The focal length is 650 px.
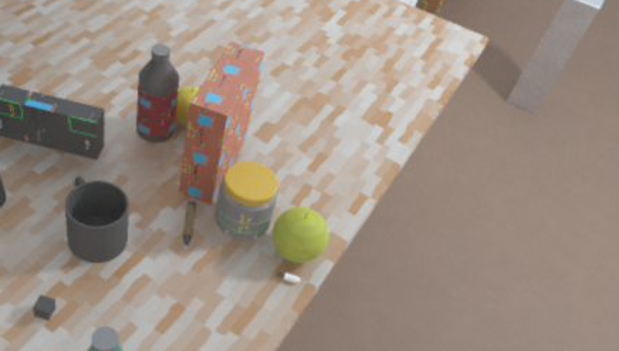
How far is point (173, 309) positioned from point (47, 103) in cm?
39.3

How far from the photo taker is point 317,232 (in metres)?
0.943

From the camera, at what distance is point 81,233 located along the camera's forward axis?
2.796 ft

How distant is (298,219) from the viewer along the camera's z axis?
945 mm

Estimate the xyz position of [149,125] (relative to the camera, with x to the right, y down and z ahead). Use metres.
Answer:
(-0.267, -0.084, 1.067)

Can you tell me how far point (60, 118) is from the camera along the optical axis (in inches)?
38.56

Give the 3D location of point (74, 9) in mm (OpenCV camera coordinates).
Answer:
(-494, -354, 1318)

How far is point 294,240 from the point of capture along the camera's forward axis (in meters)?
0.935

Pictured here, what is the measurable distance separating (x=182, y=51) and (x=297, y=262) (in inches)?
21.85

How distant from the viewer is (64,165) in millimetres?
1011

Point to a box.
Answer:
(219, 121)

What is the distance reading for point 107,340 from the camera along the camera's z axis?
686mm

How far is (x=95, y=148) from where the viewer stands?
101.6 centimetres
